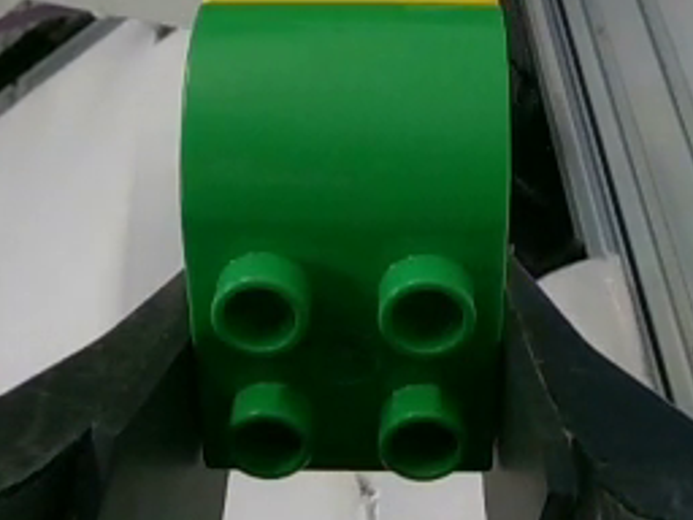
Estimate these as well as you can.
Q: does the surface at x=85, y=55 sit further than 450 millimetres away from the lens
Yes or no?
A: Yes.
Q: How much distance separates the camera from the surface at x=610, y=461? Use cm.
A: 7.8
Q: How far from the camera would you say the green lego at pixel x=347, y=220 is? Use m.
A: 0.103
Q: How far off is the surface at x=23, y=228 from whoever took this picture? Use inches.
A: 33.0
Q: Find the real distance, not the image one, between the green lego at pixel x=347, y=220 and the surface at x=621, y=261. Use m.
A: 0.378
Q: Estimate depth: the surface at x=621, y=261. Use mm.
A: 461
